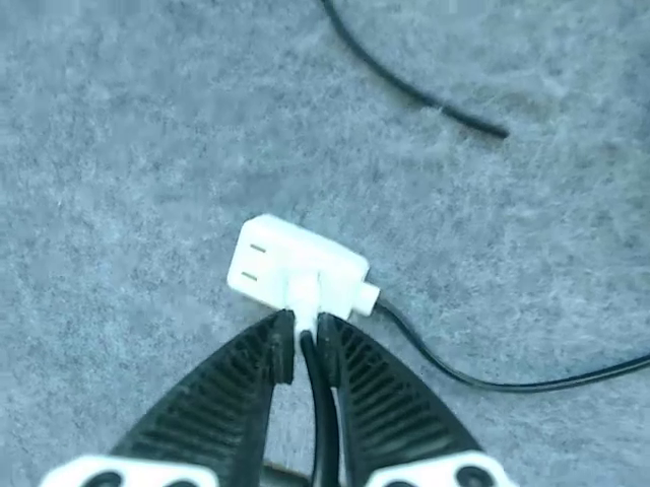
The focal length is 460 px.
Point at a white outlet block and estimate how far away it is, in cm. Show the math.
Position in the image: (266, 260)
Edges: (237, 246), (373, 304)
Size in pixels = √((373 - 237)² + (304 - 246)²) = 148 px
Physical size ≈ 5.7 cm
Distance from the camera = focal length × physical size / size in pixels = 460 × 5.7 / 148 = 17.7 cm
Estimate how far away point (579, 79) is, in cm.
14.8
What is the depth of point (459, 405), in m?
0.182
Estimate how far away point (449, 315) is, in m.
0.176
